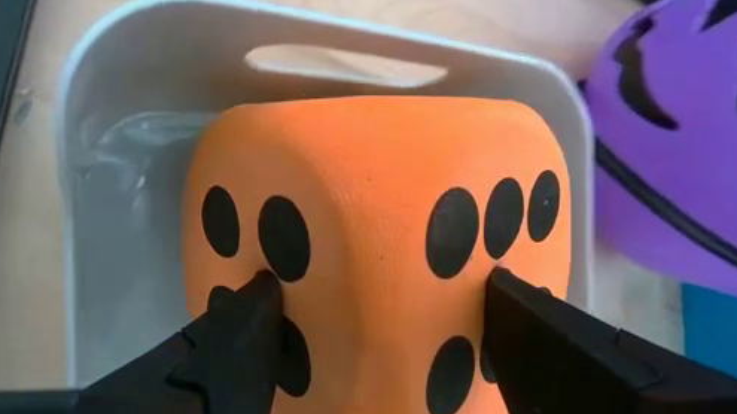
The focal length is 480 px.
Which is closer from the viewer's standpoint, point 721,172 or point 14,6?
point 14,6

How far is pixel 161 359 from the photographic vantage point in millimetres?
64

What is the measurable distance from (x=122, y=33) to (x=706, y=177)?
0.224 m

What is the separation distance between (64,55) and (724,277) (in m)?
0.286

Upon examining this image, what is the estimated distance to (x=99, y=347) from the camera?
0.467 ft

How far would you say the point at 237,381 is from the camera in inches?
2.76

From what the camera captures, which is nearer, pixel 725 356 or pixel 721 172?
pixel 721 172

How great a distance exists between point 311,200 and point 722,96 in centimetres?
19.1

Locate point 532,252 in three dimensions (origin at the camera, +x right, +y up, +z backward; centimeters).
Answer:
(3.7, -1.0, -11.2)

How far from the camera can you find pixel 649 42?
229 mm

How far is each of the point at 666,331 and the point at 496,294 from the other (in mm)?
300

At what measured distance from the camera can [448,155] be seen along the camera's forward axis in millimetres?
90

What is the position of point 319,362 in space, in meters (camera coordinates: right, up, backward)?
(-0.010, -0.030, -0.093)

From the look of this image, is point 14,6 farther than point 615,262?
No

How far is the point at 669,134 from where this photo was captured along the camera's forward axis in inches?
8.59

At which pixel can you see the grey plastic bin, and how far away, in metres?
(151,63), 0.118 metres

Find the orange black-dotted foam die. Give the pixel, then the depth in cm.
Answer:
(372, 271), 8.5 cm

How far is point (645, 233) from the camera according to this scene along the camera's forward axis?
0.825 feet

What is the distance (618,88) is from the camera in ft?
0.782
